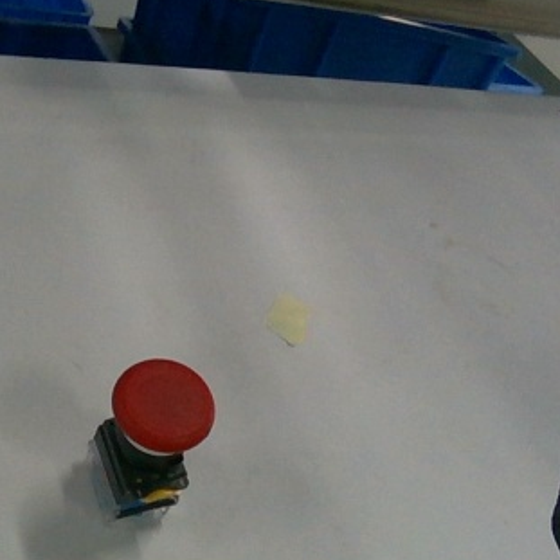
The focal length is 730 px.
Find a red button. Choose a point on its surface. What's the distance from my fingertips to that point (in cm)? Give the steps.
Where the fingertips would meet: pixel (269, 503), depth ≈ 10.0 cm
Red button: pixel (161, 402), depth ≈ 26.3 cm
Forward = object depth − fingertip depth = 26.3 − 10.0 = 16.3 cm
Right of the fingertips ≈ -2.5 cm
Down from the fingertips ≈ 0.1 cm
Straight-line distance = √(forward² + right² + down²) = √(16.3² + (-2.5)² + 0.1²) = 16.5 cm
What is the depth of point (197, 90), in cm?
52.8
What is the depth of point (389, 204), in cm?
51.8
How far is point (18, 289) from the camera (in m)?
0.37
